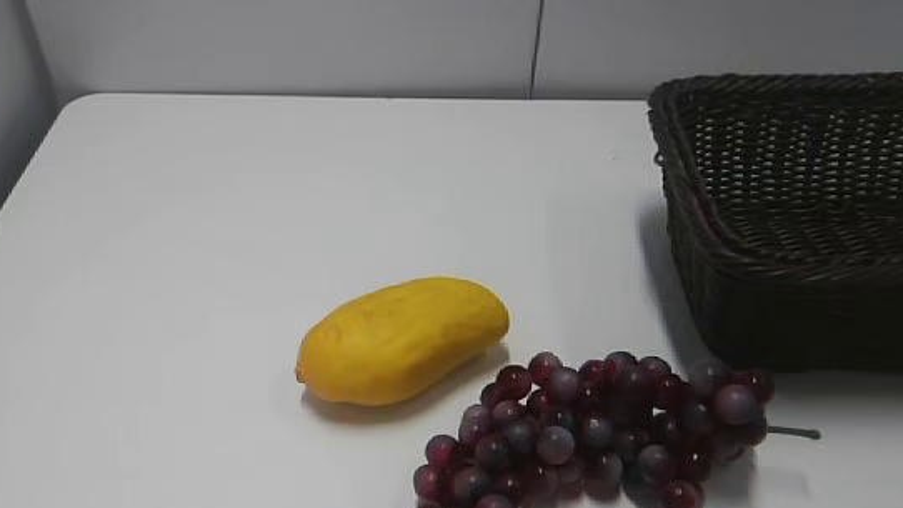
1. what depth is the dull-yellow fruit at
(in cm)
42.0 cm
2. what depth is the basket at
(in cm)
58.5 cm
3. what depth is the grapes at
(in cm)
40.1 cm
4. Okay, and how long is the dull-yellow fruit? (in cm)
11.6 cm
5. How wide is the dull-yellow fruit from the gripper's point of view? (in cm)
6.0 cm
6. how far between the dull-yellow fruit at column 400, row 340 and the grapes at column 578, row 458
(in cm)
10.7 cm
